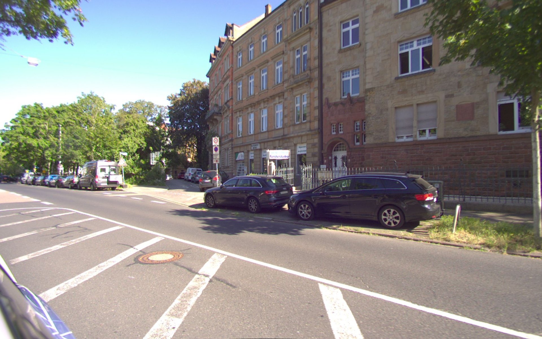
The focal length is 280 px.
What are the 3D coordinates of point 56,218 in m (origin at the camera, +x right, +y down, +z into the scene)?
(-6.81, 1.56, 9.10)

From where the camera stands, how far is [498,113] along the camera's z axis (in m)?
12.8

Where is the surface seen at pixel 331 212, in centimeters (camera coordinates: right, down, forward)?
(201, 134, 877)

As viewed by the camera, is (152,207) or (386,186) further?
(152,207)

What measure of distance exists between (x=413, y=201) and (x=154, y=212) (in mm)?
8812

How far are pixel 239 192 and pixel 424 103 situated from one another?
1094 cm

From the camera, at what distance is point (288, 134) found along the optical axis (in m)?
23.6

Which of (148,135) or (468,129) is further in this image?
(148,135)

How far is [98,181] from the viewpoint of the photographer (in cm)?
2495

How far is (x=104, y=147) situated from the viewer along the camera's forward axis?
3100 centimetres

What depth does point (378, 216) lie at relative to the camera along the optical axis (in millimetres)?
7946

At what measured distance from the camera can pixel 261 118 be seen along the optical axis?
91.0ft

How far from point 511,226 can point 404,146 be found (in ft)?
30.7

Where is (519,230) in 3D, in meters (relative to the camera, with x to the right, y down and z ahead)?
(5.72, 1.35, 6.36)

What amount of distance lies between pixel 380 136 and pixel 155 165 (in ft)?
94.0

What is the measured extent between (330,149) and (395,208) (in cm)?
1325

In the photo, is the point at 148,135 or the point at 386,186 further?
the point at 148,135

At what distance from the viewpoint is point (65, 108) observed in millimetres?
45258

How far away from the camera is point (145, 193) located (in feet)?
71.9

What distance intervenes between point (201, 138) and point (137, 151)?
10786mm

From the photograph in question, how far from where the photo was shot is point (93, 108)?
46514 millimetres

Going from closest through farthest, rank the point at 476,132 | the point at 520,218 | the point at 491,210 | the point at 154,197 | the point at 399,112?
the point at 520,218, the point at 491,210, the point at 476,132, the point at 399,112, the point at 154,197

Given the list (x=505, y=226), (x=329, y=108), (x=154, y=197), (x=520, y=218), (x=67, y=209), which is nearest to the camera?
(x=505, y=226)
